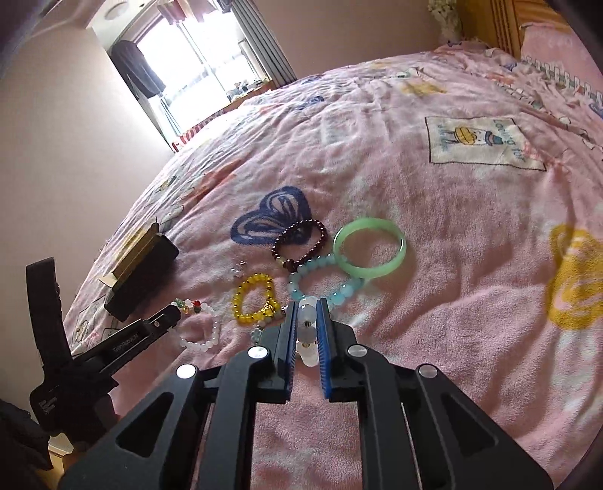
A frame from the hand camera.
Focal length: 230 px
[request] If you measured from the camera, would the spot at column 318, row 396 or the spot at column 322, row 216 be closer?
[reply] The spot at column 318, row 396.
[request] distance from the spot at column 432, row 345 to the spot at column 396, row 99, in cm?
[reply] 53 centimetres.
[request] Need depth of the spot at column 396, row 99 from the camera. In cm, please.
[reply] 43 centimetres.
[request] Report the depth value at the spot at column 175, row 104. In cm, please.
[reply] 231 centimetres.
